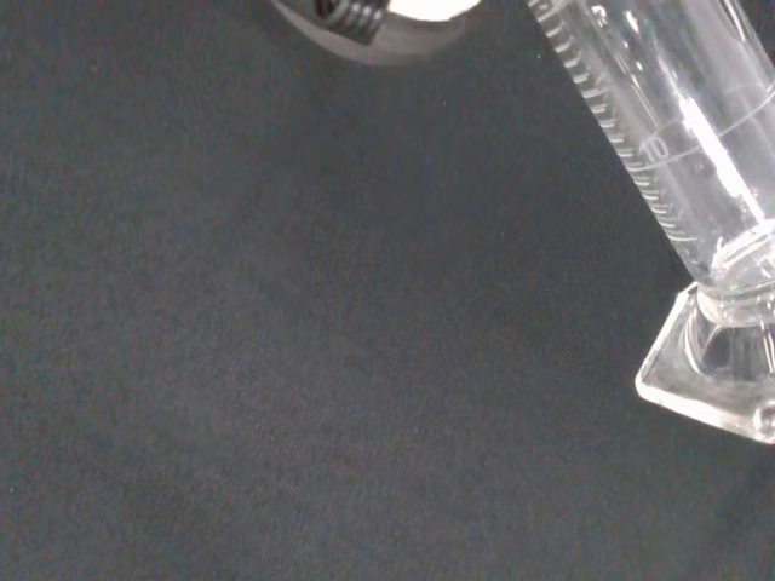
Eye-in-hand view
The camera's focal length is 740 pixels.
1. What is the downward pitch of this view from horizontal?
Approximately 87 deg
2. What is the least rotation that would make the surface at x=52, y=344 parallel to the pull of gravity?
Approximately 90 deg
